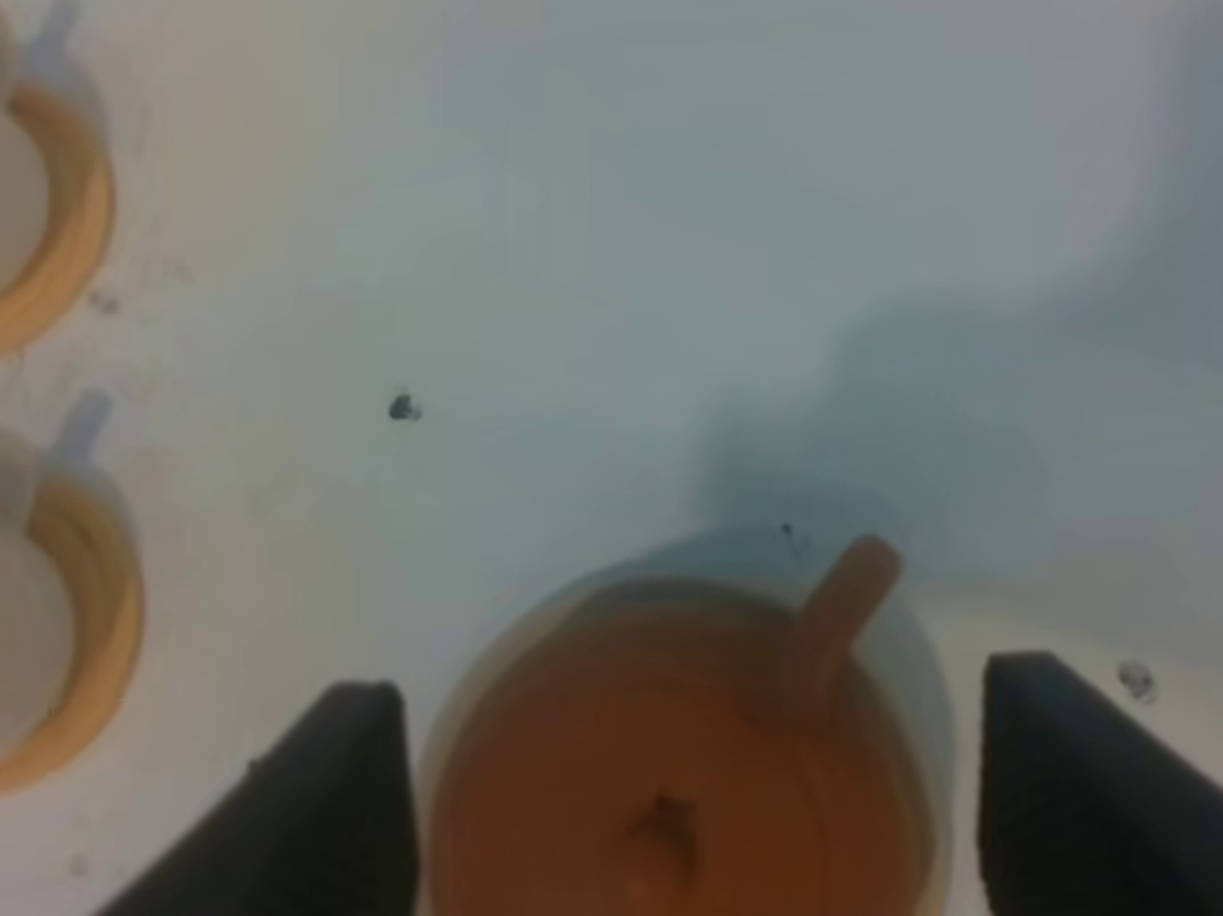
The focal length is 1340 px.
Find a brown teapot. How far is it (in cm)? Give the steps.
Location: (686, 758)
Edge pixels: (464, 726), (892, 726)
Size in the image = 892 - 464 = 428 px
Physical size: about 8.6 cm
Depth = focal length * physical size / size in the image = 1340 * 8.6 / 428 = 26.9 cm
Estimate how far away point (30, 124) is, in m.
0.333
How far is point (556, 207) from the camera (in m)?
0.320
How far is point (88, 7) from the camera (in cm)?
34.4
